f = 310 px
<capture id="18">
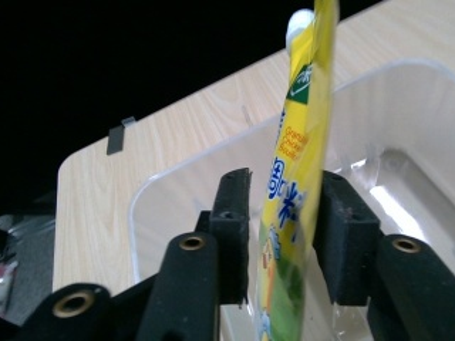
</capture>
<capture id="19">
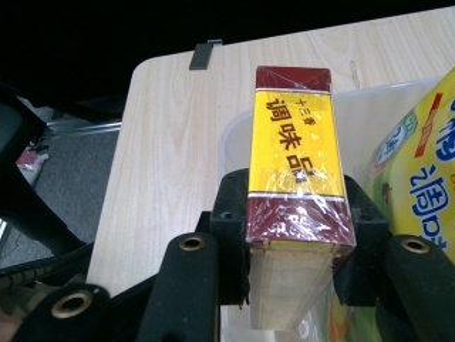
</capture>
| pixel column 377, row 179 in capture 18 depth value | 26.3 centimeters. |
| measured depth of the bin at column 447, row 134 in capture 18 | 21.2 centimeters. |
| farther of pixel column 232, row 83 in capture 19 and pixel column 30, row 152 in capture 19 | Pixel column 30, row 152 in capture 19. |
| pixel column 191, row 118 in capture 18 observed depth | 38.7 centimeters. |
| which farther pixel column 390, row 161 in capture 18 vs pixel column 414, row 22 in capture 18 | Pixel column 414, row 22 in capture 18. |
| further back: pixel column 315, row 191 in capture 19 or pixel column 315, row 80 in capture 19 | Pixel column 315, row 80 in capture 19. |
